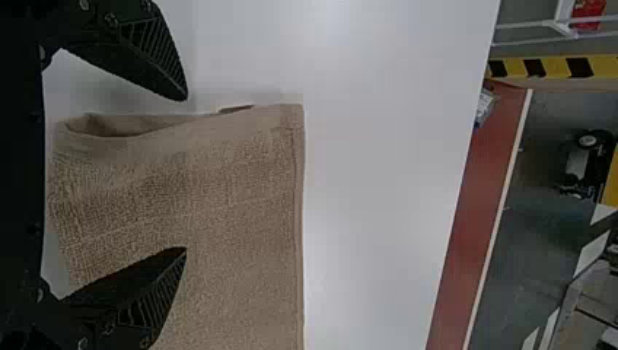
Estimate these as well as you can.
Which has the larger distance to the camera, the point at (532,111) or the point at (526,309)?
point at (526,309)
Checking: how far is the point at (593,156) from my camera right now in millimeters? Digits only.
3396
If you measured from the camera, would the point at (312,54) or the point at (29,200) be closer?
point at (29,200)
